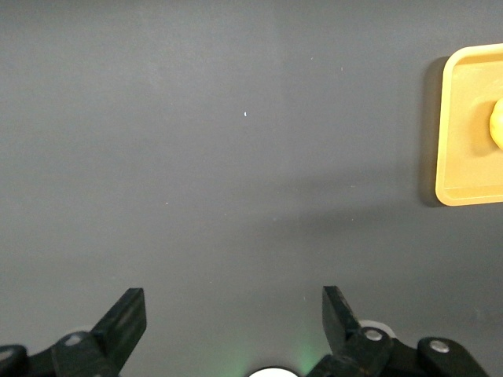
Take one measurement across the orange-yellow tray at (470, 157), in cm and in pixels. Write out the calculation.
Actual span ≈ 26.5 cm
Edge pixels: (469, 47), (469, 203)
Span in pixels = 203 − 47 = 156 px
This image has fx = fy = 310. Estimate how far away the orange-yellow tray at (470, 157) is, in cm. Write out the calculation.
Distance = focal length × actual span / span in pixels = 310 × 26.5 / 156 = 52.7 cm
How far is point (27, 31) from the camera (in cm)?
49.7
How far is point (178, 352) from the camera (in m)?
0.659
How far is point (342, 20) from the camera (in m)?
0.492
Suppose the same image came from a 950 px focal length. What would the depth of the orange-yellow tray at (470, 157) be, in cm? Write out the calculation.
Distance = focal length × actual span / span in pixels = 950 × 26.5 / 156 = 161.4 cm
